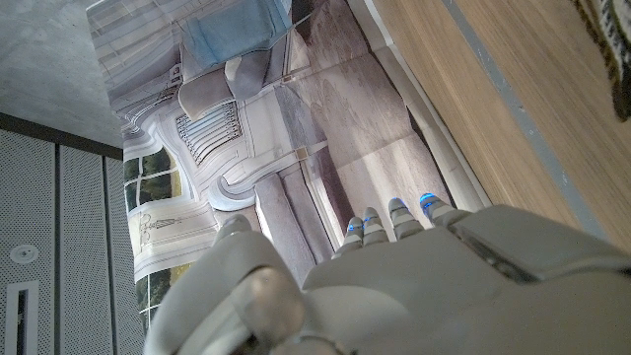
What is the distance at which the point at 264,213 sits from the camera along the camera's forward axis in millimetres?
495

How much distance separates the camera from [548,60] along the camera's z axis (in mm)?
184

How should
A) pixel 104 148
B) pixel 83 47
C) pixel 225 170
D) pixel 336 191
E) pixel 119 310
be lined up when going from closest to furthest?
pixel 336 191 < pixel 225 170 < pixel 83 47 < pixel 119 310 < pixel 104 148

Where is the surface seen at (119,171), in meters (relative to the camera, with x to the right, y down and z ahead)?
(-1.138, -0.093, 1.264)

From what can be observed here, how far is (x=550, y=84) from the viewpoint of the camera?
0.190m

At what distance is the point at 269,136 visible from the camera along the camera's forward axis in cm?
49.6

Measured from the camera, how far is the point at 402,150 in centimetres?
40.4

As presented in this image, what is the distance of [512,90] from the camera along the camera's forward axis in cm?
23.2

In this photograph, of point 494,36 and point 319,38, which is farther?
point 319,38

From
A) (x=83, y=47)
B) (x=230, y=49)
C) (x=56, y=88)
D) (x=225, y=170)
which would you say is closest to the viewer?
(x=225, y=170)

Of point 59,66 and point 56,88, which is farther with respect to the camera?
point 56,88

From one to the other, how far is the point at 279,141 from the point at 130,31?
0.756 m

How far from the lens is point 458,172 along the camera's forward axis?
37.3 cm

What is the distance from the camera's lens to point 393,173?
40.5 cm

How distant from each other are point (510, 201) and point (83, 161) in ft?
5.656

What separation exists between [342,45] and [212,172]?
0.430 metres

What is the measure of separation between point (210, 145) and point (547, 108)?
0.587 m

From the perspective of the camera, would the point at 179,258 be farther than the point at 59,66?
No

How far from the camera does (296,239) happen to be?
470 mm

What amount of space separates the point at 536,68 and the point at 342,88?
337 millimetres

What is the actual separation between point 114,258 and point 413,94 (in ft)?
4.895

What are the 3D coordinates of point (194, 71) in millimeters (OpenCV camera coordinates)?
(-380, -336, 682)

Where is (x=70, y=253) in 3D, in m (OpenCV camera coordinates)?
(-1.118, 0.273, 0.993)
